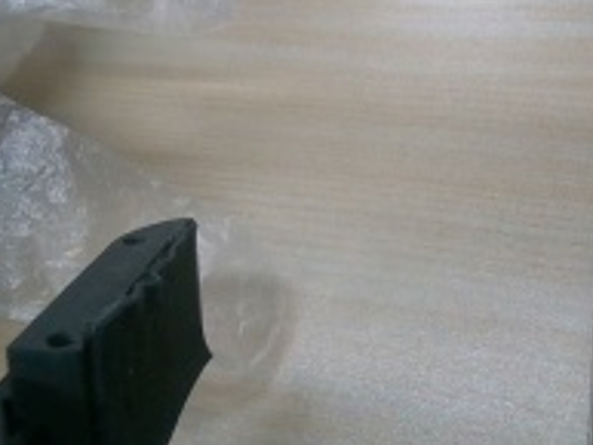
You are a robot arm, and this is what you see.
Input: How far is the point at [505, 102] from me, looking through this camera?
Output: The depth is 14.5 centimeters.
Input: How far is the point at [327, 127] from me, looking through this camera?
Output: The depth is 15.3 centimeters.
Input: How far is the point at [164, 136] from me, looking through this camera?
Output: The depth is 16.3 centimeters.
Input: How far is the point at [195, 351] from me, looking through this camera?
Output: The depth is 9.5 centimeters.
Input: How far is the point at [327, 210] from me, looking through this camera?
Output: The depth is 14.2 centimeters.
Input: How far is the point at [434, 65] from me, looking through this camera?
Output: The depth is 15.5 centimeters.
